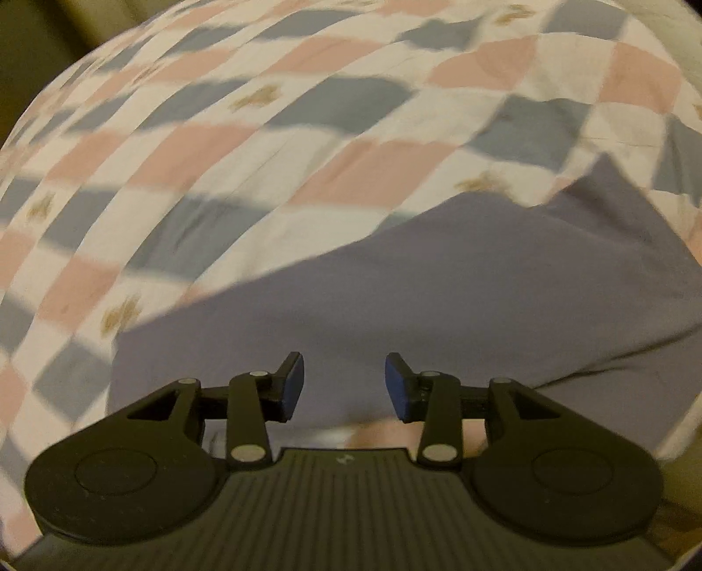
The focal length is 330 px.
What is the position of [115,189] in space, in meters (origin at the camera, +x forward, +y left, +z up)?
(0.417, 0.370, 0.147)

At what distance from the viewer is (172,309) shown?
13.63 inches

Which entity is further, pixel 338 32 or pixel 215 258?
pixel 338 32

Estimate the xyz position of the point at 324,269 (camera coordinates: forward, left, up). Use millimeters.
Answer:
(327, 21, 12)

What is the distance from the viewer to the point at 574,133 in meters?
0.331

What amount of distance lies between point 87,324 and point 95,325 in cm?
2.1

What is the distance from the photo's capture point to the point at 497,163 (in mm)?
359

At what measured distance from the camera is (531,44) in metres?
0.341

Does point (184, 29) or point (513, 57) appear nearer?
point (513, 57)

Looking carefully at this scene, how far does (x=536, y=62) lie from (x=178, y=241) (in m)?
0.569

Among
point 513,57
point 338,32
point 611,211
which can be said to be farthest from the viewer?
point 338,32

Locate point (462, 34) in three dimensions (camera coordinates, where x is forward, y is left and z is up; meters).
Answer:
(0.441, -0.209, 0.446)

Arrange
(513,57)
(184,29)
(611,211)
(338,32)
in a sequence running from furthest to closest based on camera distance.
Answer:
1. (184,29)
2. (338,32)
3. (513,57)
4. (611,211)

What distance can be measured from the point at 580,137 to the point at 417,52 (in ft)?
0.954

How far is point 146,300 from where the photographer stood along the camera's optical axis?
1.172 ft

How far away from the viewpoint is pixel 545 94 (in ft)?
1.151

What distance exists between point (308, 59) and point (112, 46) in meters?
0.789

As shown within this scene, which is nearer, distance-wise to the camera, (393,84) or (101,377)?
(101,377)

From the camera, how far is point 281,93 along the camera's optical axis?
0.433 metres

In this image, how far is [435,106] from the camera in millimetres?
396

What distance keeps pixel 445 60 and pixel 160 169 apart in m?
0.473

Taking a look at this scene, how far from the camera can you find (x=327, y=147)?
1.297 ft

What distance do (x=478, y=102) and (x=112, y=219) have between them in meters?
0.565
